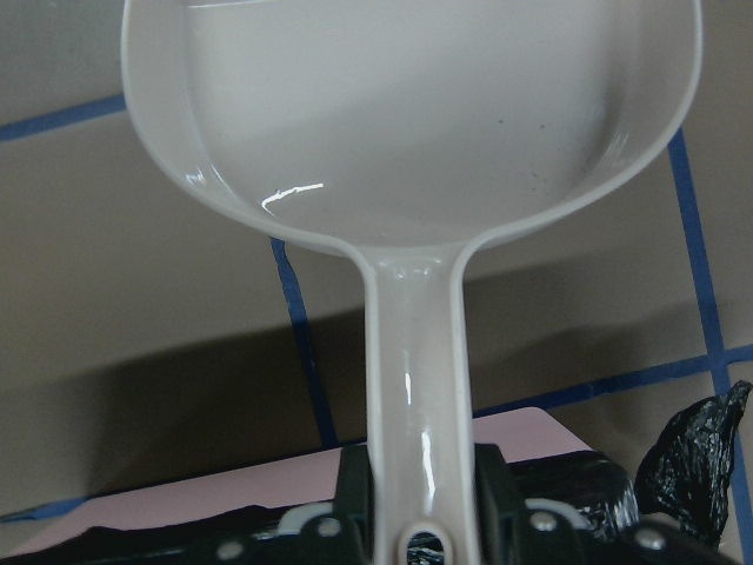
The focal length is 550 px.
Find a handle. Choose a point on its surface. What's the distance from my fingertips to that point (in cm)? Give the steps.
Where the fingertips would meet: pixel (419, 479), depth ≈ 16.0 cm
Handle: pixel (417, 361), depth ≈ 15.5 cm
Forward = object depth - fingertip depth = 15.5 - 16.0 = -0.5 cm
Right of the fingertips ≈ -0.1 cm
Down from the fingertips ≈ -3.5 cm
Straight-line distance = sqrt(forward^2 + right^2 + down^2) = sqrt((-0.5)^2 + (-0.1)^2 + (-3.5)^2) = 3.5 cm
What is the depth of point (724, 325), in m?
0.305
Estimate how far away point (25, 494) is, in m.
0.344
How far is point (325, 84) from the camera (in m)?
0.241
